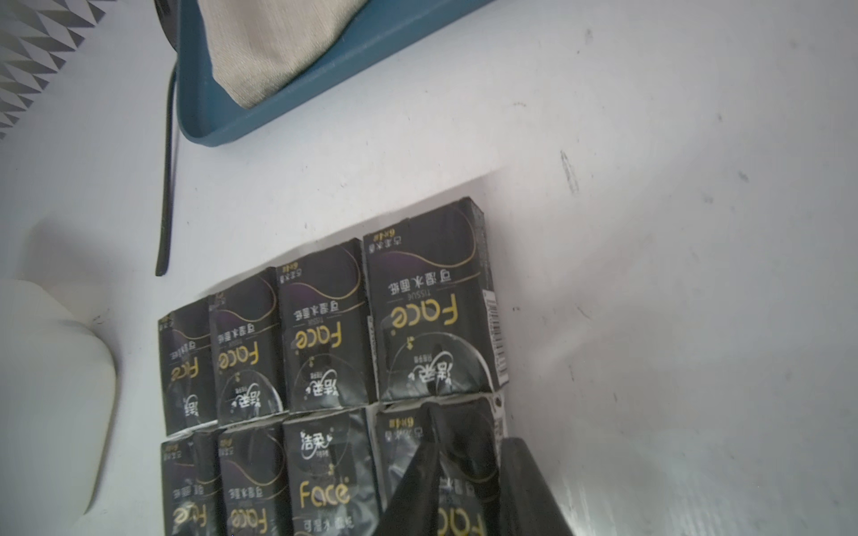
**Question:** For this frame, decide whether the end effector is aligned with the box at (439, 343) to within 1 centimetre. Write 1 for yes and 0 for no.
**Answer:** 0

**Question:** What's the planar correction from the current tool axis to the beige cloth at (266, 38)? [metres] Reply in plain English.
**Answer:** The alignment correction needed for the beige cloth at (266, 38) in the end effector's frame is 0.096 metres to the left and 0.121 metres up.

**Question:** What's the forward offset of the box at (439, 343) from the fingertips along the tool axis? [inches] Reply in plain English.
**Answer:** Along the tool axis, the box at (439, 343) sits beyond the tool tip by 0.7 inches.

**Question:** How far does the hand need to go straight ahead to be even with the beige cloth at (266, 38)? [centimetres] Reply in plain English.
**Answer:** The approach depth from the fingertips to the beige cloth at (266, 38) is about 12.7 centimetres.

